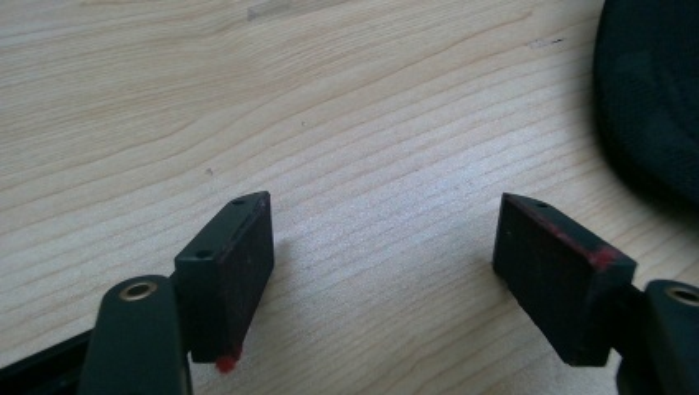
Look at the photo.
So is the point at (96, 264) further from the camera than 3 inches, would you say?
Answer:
Yep
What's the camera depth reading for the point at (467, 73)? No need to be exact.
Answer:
6 inches
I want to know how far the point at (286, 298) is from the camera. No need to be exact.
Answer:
4 inches
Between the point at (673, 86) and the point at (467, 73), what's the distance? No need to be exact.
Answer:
3 inches
